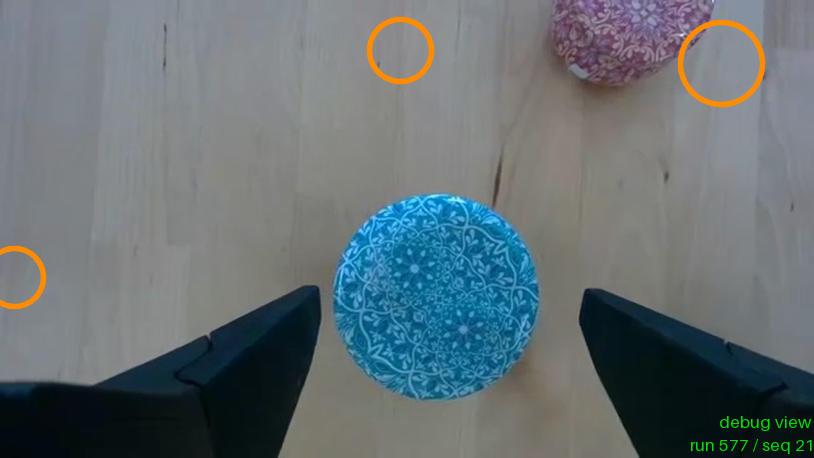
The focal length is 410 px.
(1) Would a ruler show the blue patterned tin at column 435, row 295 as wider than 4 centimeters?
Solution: yes
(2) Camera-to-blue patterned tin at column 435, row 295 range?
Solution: 11.9 centimeters
